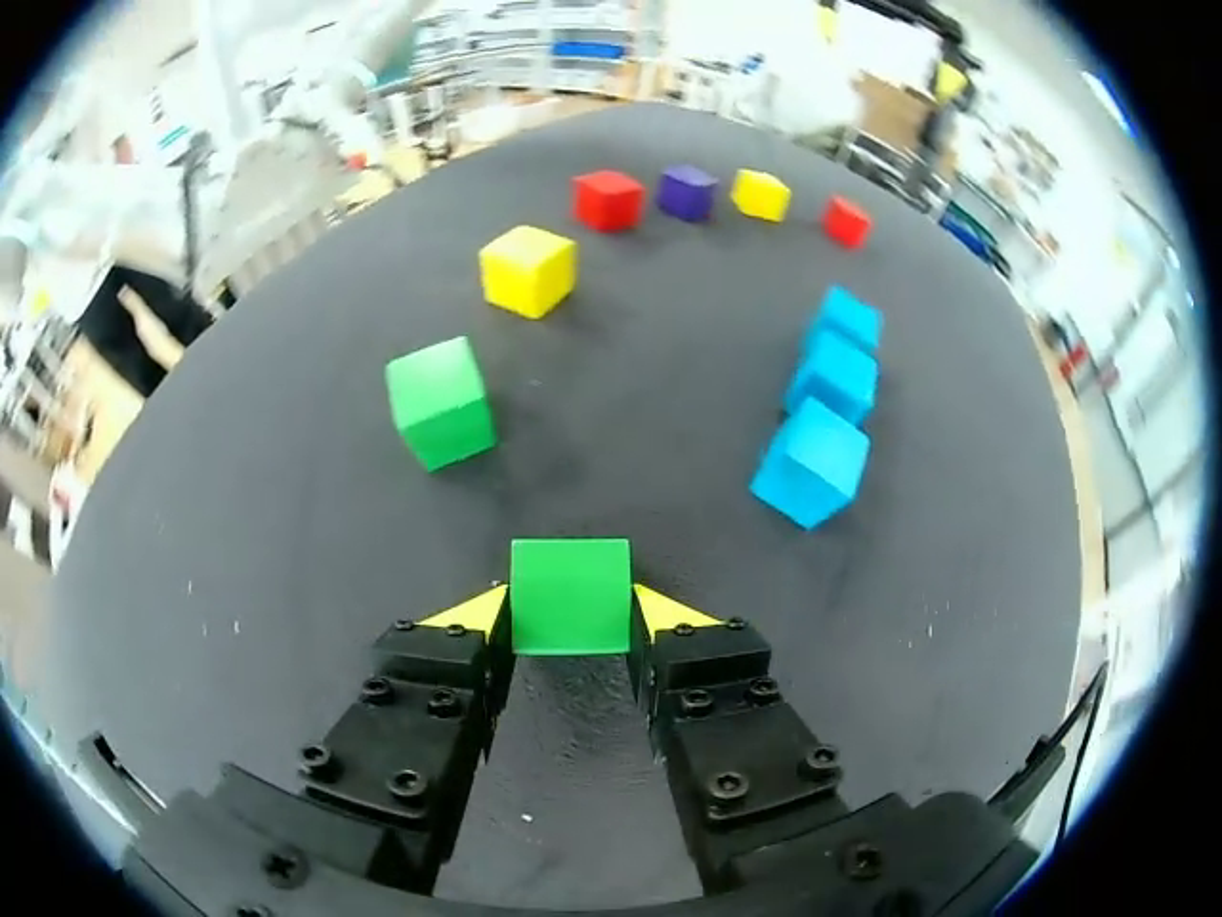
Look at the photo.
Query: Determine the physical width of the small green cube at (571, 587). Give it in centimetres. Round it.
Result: Approximately 3 cm.
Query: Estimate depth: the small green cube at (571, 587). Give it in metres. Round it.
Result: Approximately 0.10 m.
